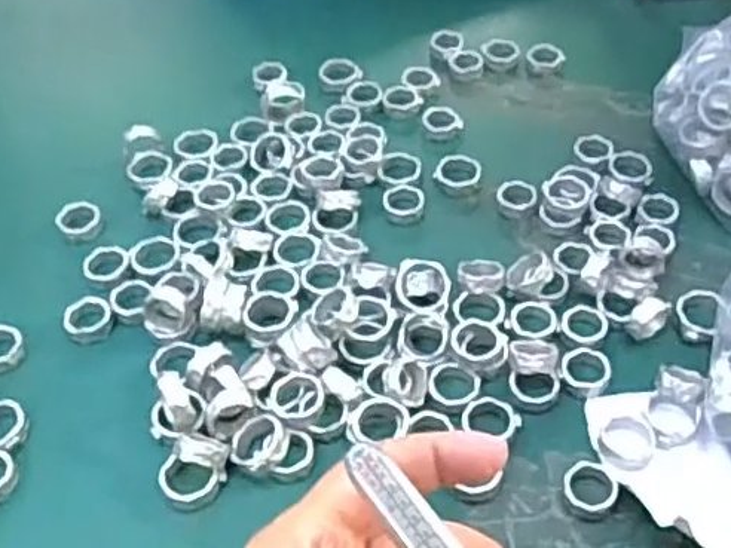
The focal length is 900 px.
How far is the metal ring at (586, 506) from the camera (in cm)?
34.0
